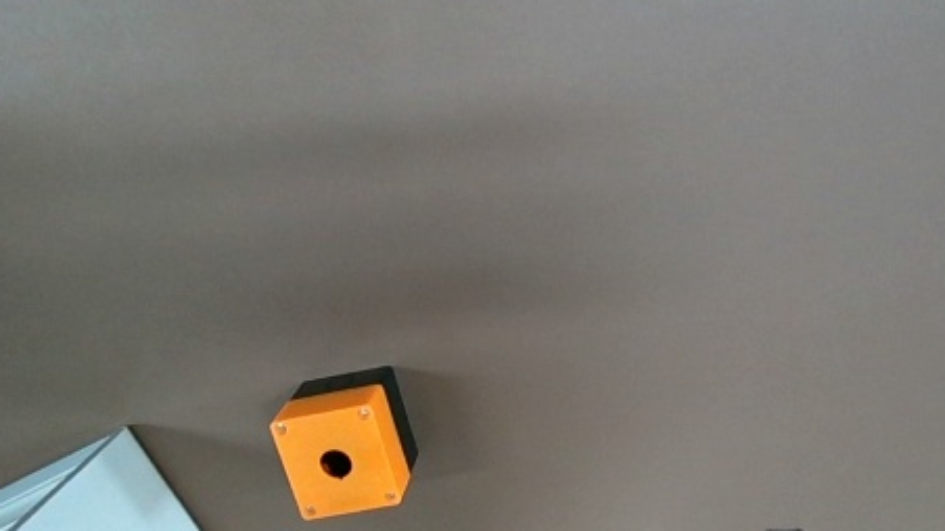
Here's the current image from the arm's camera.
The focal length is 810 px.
Give the depth of the orange box at pixel (346,440) relative to the camera. Give it in inches.
Answer:
about 21.2 inches
Can you tell whether the orange box at pixel (346,440) is broader than 6 inches?
Answer:
no
